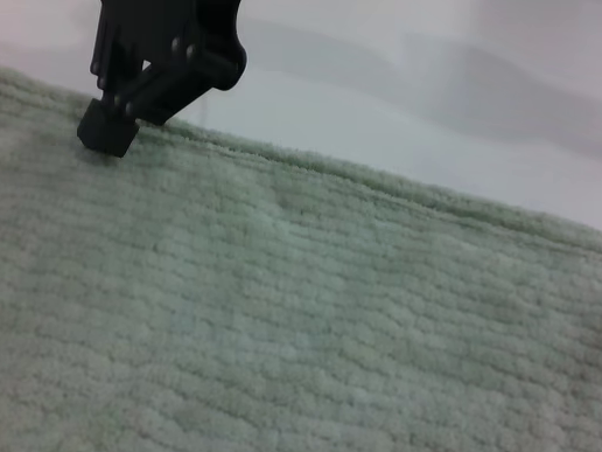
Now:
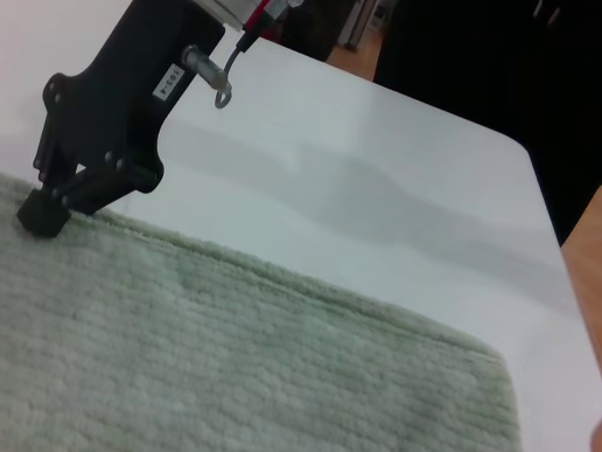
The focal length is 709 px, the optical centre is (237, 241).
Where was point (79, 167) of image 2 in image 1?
[144, 65]
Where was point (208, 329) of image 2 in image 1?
[316, 256]
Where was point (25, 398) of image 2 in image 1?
[103, 350]
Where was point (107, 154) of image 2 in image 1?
[175, 41]
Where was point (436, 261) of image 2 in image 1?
[586, 158]
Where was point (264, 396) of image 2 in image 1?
[394, 334]
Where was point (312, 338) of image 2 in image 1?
[445, 259]
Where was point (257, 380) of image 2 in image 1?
[383, 314]
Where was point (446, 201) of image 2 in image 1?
[587, 87]
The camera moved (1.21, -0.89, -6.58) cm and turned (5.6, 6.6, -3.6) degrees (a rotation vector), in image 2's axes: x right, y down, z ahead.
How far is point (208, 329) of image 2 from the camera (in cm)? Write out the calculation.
In image 1: (316, 256)
Lens distortion: small
With the camera's turn undone = (316, 256) rotated by (-5.6, -6.6, 3.6) degrees = (231, 328)
Shift in x = 231 − 208 = 23 px
Pixels from centre = 231 − 237 = -6 px
Depth = (focal length × move right − pixels from centre × move ahead) / shift = (709 × 1.21 − (-6) × (-6.58)) / 23 = (857.89 − 39.48) / 23 = 818.41 / 23 = 35.6 cm
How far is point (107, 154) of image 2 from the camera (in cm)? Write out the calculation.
In image 1: (175, 41)
Lens distortion: small
With the camera's turn undone = (175, 41) rotated by (-5.6, -6.6, 3.6) degrees = (104, 106)
Shift in y = 106 − 154 = -48 px
Pixels from centre = 106 − 241 = -135 px
Depth = (focal length × move down − pixels from centre × move ahead) / shift = (709 × (-0.89) − (-135) × (-6.58)) / (-48) = (-631.01 − 888.3) / (-48) = -1519.31 / (-48) = 31.7 cm
